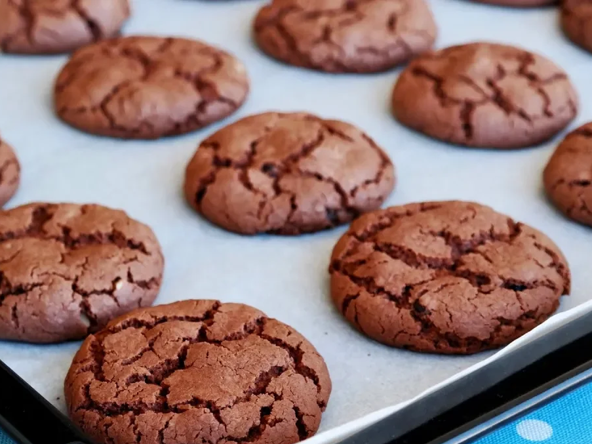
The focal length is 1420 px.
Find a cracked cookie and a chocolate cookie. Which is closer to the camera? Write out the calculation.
Cracked cookie: pixel (445, 277), depth ≈ 40.5 cm
Chocolate cookie: pixel (195, 385), depth ≈ 36.3 cm
Depths: 36.3 < 40.5
Closer to the camera: chocolate cookie
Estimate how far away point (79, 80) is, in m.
0.513
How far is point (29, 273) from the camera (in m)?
0.410
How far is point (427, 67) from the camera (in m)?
0.512
